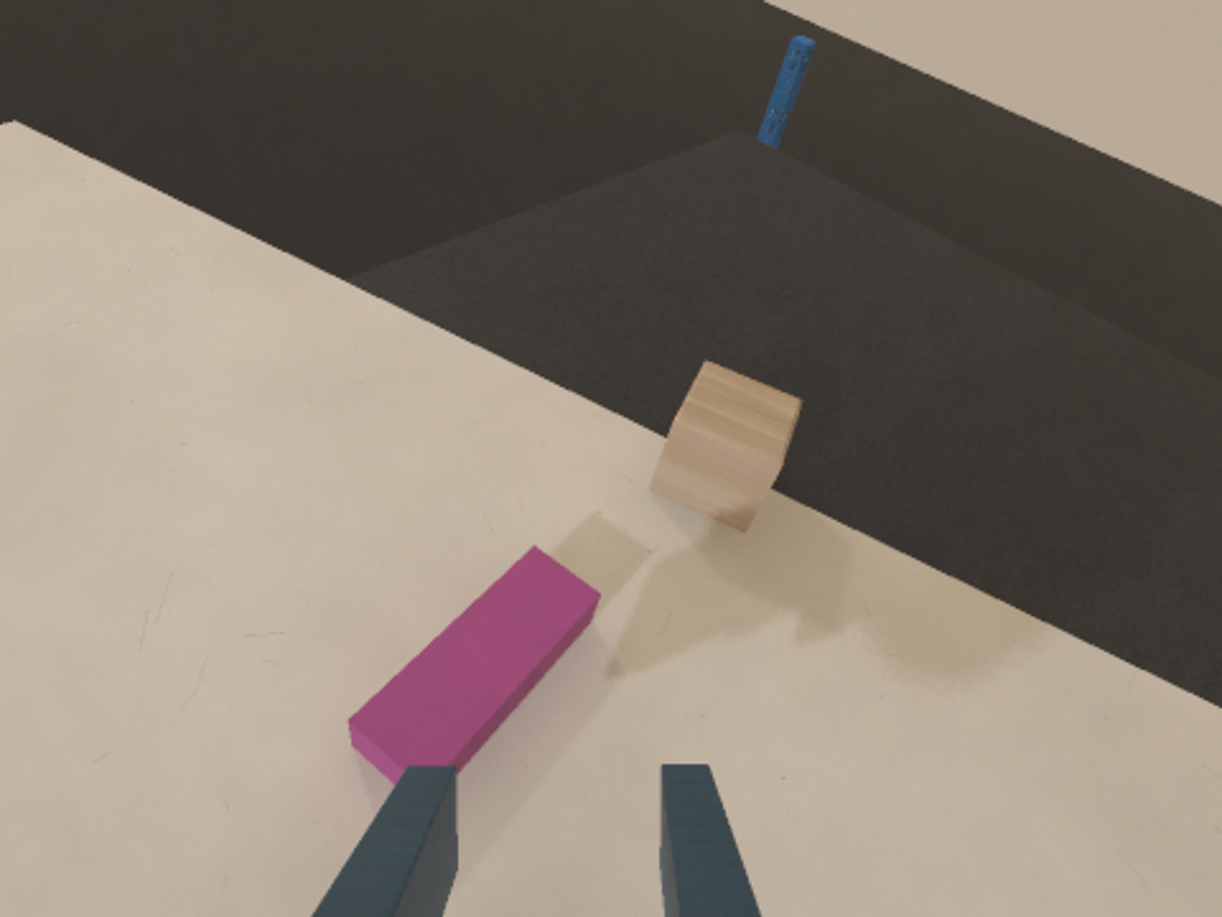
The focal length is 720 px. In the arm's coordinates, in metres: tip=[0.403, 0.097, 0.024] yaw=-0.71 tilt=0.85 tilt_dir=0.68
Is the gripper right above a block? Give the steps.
Block: pixel (474, 668)
Where the gripper would land, going straight down: (530, 880)
Gap right in the picture ≈ -0.019 m
Gap up in the picture ≈ 0.043 m
Picture right, in the arm's axes = (cos(yaw), sin(yaw)) = (cos(-0.71), sin(-0.71)) = (0.758, -0.652)
Picture up, in the arm's axes = (-sin(yaw), cos(yaw)) = (0.652, 0.758)
Move = gap right × picture right + gap up × picture up = -0.019 × (0.758, -0.652) + 0.043 × (0.652, 0.758) = (0.014, 0.045) m
Target = tip + move = (0.403, 0.097) + (0.014, 0.045) = (0.417, 0.142) m
Length of the move = √(0.014² + 0.045²) = 0.047 m
Lined up (within 0.02 m)? 0.047 ≥ 0.02, so no
